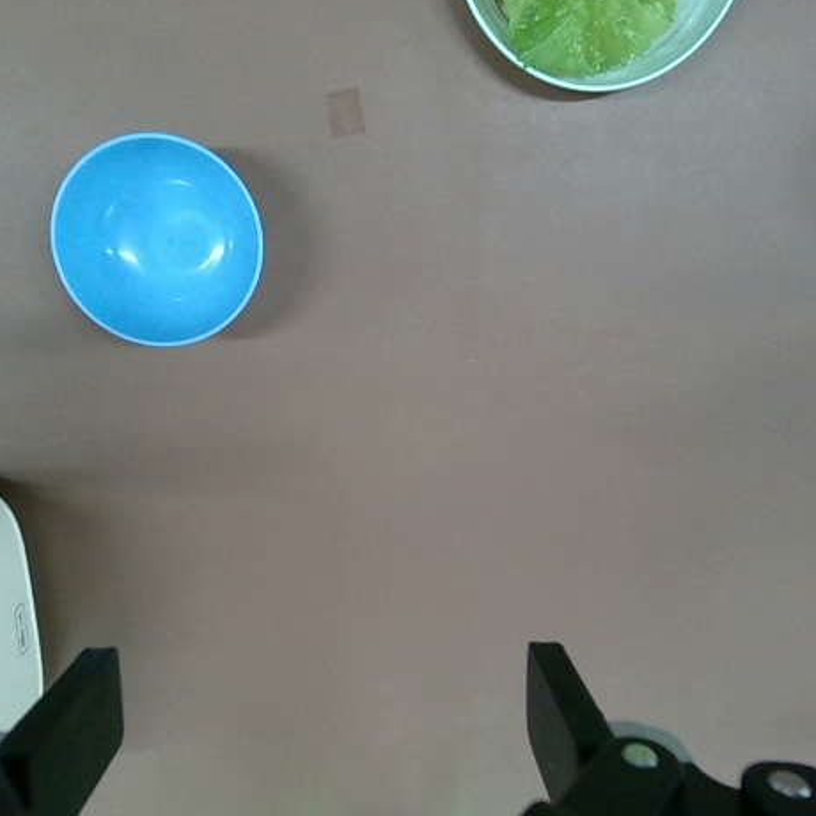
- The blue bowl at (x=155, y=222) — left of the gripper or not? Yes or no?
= Yes.
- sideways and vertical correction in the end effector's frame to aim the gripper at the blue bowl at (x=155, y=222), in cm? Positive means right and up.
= [-13.9, 15.5]
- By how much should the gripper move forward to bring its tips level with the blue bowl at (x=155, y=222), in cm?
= 32.3
